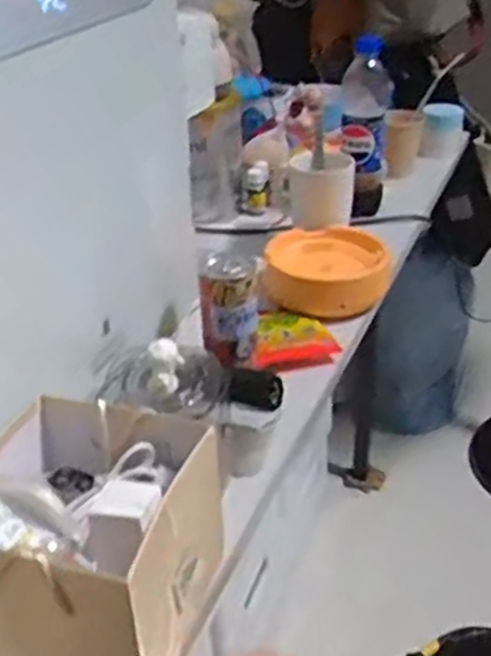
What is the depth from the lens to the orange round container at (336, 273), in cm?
88.2
